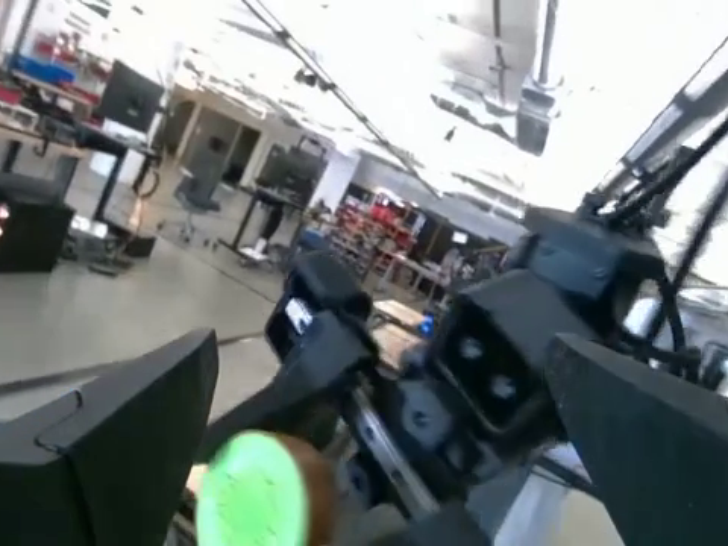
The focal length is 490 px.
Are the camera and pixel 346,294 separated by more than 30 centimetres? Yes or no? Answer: No.
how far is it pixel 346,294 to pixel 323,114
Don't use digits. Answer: Four hundred ninety-five centimetres.
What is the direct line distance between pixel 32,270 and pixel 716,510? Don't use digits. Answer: Three hundred seventy centimetres.
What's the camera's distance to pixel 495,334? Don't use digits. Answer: Eighteen centimetres.
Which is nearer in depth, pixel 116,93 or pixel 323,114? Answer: Pixel 116,93.
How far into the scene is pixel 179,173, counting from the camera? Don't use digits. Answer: Four hundred eighty-four centimetres.
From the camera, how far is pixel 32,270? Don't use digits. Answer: Three hundred five centimetres.
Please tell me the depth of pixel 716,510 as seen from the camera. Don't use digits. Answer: Seven centimetres.
